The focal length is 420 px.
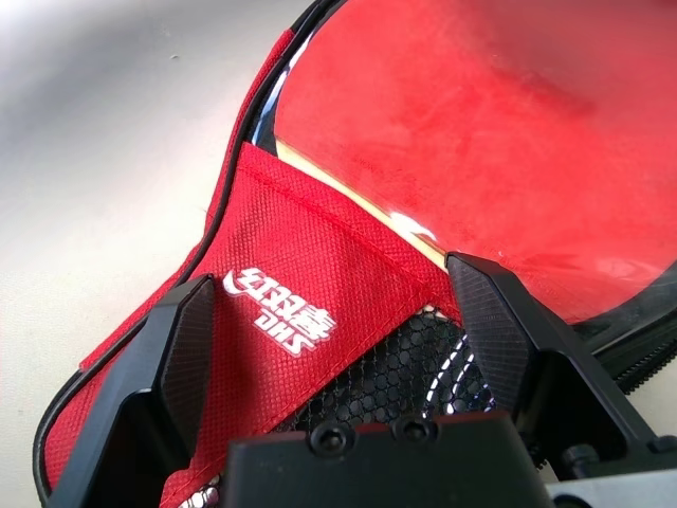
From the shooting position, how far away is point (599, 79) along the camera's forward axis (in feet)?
0.528

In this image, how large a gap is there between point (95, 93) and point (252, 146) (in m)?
0.087

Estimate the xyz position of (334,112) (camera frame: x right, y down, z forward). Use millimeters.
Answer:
(1, -53, 157)

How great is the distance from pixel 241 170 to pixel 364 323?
0.244 ft

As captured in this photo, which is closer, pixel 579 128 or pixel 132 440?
pixel 132 440

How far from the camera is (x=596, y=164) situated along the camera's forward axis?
0.493 feet

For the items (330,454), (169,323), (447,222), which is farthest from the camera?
(447,222)

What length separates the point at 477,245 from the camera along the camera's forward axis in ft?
0.452

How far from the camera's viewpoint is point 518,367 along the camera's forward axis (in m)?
0.089

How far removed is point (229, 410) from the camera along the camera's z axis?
0.415ft

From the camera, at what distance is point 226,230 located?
14.6cm

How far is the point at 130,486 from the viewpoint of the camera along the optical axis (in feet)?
0.249

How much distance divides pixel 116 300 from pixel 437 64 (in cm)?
15.6

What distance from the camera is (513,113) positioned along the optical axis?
0.524 feet

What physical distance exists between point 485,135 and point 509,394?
99 millimetres

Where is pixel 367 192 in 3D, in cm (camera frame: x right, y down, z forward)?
(1.2, -2.1, 14.5)

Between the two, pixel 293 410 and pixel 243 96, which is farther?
pixel 243 96

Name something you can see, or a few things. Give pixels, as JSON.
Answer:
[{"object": "mesh", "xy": [391, 369]}]
